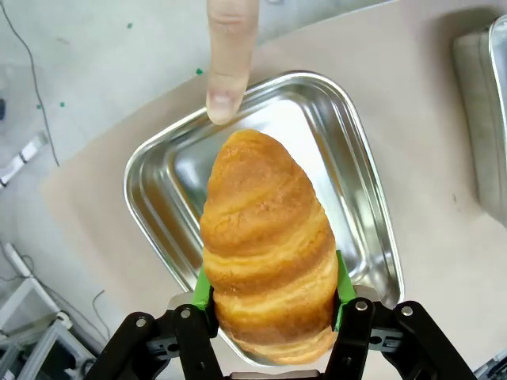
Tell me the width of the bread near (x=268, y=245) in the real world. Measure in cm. The width across the bread near (x=268, y=245) works out to 5.3 cm.
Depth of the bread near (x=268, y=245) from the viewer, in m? The distance between the lens and the bread near (x=268, y=245) is 0.103 m.
